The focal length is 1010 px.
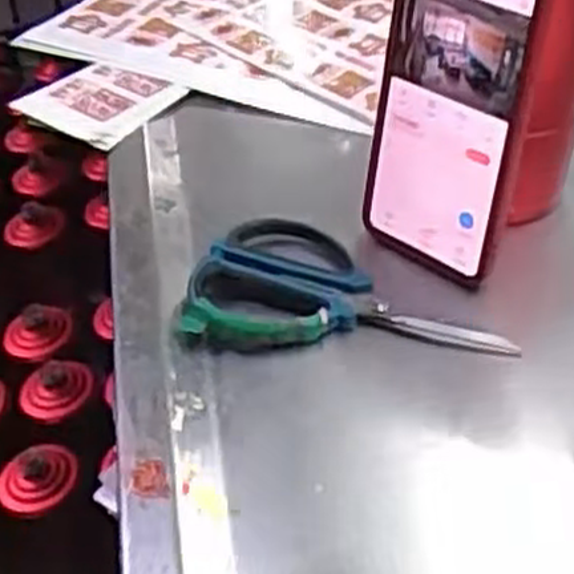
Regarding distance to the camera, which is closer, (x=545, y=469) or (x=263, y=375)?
(x=545, y=469)

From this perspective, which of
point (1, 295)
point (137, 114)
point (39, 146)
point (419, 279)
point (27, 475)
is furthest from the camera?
point (39, 146)

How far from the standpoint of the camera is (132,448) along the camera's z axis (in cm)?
45.9

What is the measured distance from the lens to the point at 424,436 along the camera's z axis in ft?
1.512

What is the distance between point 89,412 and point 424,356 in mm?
636

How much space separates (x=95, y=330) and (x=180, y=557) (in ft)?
2.457

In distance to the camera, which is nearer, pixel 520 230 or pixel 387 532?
pixel 387 532

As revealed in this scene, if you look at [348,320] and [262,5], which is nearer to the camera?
[348,320]

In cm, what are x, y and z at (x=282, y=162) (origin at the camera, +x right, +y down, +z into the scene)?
(-0.3, -8.0, 65.2)

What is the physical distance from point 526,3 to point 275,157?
247 mm

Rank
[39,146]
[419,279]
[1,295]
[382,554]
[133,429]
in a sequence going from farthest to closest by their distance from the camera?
[39,146] > [1,295] > [419,279] > [133,429] > [382,554]

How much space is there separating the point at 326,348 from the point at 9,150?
102.8 cm

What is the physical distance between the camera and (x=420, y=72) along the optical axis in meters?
0.501

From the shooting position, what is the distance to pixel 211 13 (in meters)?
0.776

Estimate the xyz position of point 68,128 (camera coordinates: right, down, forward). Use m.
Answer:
(-0.138, -0.100, 0.636)

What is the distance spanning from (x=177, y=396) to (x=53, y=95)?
0.893 feet

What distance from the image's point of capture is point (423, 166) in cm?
52.4

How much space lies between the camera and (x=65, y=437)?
3.507 ft

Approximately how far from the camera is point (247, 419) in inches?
18.60

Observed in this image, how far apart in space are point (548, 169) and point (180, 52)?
29.8 cm

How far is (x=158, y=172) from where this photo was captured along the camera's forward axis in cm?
61.7

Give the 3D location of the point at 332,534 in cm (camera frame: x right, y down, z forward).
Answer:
(1.9, 10.0, 42.8)

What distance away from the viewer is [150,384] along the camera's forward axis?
0.486 metres
